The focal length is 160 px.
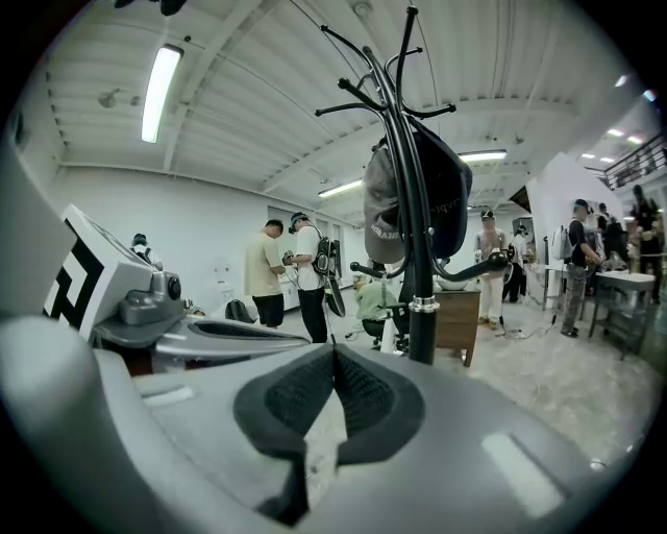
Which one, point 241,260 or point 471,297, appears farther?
point 241,260

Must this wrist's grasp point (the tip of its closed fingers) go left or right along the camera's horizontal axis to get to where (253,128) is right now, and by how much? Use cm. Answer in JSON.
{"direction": "left", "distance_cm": 110.1}

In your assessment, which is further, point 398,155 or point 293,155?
point 293,155

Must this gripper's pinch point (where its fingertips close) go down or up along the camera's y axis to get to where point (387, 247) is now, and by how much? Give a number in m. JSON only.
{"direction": "up", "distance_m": 0.099}

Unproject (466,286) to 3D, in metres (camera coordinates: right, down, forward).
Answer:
(1.234, 0.183, 1.220)

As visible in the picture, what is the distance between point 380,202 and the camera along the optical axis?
1.041ft

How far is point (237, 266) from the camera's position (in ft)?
8.80

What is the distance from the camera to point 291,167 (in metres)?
2.58

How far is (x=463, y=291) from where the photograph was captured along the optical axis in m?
1.12

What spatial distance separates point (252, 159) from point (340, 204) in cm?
263.1

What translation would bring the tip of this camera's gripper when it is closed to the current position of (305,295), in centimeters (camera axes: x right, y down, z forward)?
(-30.7, 26.1, 157.1)

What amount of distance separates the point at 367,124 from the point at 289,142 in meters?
1.20

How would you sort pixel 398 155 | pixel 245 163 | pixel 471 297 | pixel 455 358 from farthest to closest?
pixel 245 163 → pixel 455 358 → pixel 471 297 → pixel 398 155

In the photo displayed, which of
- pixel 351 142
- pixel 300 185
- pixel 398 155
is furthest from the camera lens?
pixel 300 185

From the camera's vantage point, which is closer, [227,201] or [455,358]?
[455,358]

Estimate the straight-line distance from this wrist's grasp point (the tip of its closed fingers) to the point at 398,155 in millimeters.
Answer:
332

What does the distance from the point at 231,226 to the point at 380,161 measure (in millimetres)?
3215

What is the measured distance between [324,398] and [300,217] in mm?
1933

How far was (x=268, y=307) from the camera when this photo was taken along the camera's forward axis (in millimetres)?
1439

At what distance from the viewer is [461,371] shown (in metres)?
1.07

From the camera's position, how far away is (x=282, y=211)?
12.256 ft

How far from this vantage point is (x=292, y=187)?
11.073ft

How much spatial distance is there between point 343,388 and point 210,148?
3148 millimetres

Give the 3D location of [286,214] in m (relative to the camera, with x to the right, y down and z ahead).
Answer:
(-1.245, -1.341, 3.814)

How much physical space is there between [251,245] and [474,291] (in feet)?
6.76

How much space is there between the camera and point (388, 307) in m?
1.29

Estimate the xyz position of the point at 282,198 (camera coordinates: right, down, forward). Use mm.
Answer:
(-1259, -1656, 3548)
